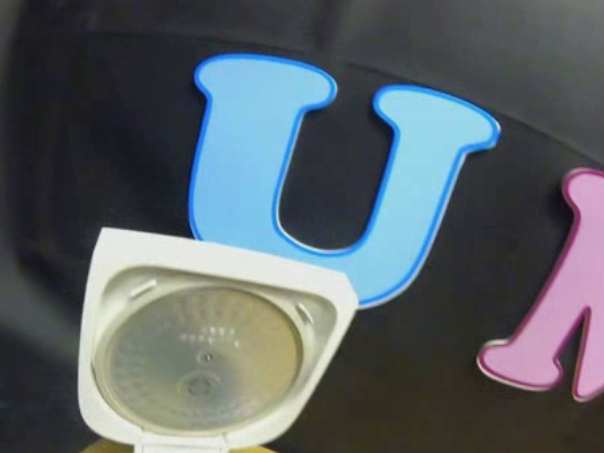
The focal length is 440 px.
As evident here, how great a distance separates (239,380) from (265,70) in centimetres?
38.7

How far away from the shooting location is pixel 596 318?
1.344 ft

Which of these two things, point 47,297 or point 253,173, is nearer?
point 253,173

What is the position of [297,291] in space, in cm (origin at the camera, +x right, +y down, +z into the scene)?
(-0.4, 6.5, 37.1)

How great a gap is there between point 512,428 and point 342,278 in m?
0.360

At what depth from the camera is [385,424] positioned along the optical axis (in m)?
0.527

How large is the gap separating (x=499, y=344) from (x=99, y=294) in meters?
0.434

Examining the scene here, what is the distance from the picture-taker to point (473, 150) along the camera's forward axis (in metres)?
0.428

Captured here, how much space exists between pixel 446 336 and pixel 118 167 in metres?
0.483

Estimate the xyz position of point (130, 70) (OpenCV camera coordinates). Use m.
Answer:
(-0.214, -0.249, 0.504)

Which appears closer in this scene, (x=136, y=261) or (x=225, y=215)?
(x=136, y=261)

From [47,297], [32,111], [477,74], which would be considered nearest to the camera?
[477,74]

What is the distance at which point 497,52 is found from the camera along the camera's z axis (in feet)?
1.328

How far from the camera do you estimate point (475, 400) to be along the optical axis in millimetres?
481

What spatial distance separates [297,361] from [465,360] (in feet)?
0.722

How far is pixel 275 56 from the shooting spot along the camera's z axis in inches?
18.28

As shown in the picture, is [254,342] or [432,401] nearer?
[254,342]

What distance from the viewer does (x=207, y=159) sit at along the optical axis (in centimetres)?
50.0

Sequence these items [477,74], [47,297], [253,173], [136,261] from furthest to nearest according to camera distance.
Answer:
[47,297], [253,173], [477,74], [136,261]

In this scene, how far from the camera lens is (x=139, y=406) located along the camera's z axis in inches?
14.03

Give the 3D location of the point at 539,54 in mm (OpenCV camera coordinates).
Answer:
(257, -240, 392)

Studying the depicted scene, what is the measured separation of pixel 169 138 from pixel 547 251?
463mm

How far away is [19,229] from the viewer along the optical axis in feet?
1.943
